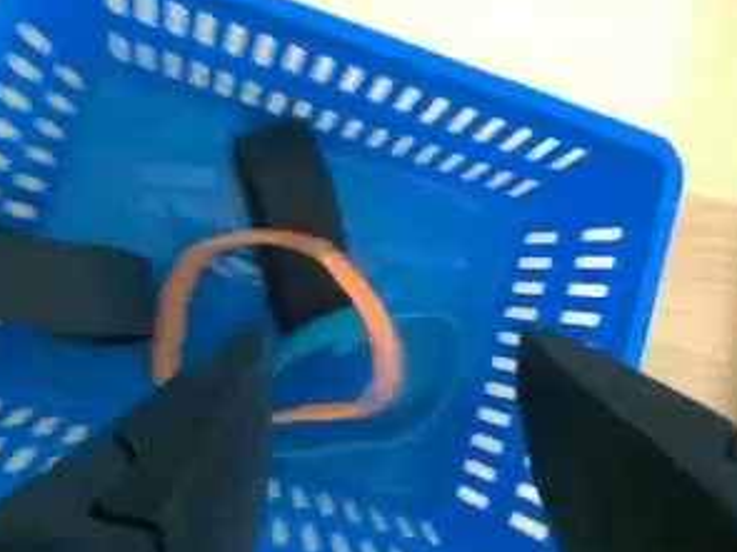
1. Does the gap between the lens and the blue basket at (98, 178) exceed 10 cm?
yes
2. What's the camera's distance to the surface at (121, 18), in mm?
Around 184 mm.
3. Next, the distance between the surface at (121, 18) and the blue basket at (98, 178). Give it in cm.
4.5 cm
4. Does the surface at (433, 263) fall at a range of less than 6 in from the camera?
no
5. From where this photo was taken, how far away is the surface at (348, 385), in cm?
The depth is 21.8 cm.
